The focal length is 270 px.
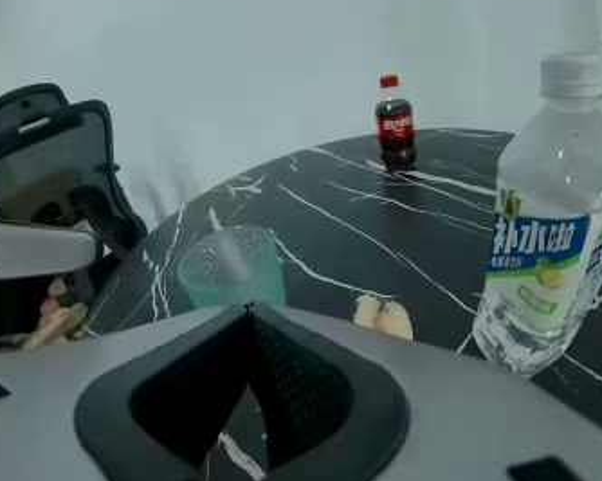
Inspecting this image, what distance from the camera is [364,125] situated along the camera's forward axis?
0.785m

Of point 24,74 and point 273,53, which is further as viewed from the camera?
point 24,74

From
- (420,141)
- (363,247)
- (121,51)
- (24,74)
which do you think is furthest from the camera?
(24,74)

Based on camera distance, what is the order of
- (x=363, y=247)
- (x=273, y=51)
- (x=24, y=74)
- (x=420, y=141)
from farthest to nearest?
1. (x=24, y=74)
2. (x=273, y=51)
3. (x=420, y=141)
4. (x=363, y=247)

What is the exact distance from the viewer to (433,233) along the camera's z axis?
1.058ft

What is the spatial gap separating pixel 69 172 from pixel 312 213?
0.847 meters

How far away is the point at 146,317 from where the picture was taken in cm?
29.4

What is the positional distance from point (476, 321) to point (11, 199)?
108.5cm

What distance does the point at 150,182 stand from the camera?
1240 millimetres

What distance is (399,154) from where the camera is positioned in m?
0.438

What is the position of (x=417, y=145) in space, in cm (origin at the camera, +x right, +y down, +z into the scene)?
(24.9, -18.8, 53.9)

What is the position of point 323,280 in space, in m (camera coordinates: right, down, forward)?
(0.025, 0.043, 0.305)

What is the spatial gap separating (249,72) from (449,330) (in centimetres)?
88.1

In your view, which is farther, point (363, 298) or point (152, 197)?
point (152, 197)

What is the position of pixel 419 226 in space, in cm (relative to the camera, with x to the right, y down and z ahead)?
(14.8, -1.4, 34.1)

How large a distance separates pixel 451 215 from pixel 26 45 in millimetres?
2345

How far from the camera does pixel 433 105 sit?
69.0 centimetres

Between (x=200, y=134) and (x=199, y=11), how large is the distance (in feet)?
1.556

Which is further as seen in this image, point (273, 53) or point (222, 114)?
point (222, 114)

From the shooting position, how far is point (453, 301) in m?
0.246

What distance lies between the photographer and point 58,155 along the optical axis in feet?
2.076

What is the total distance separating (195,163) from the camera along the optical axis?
1.076 meters

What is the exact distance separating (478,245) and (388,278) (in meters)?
0.109
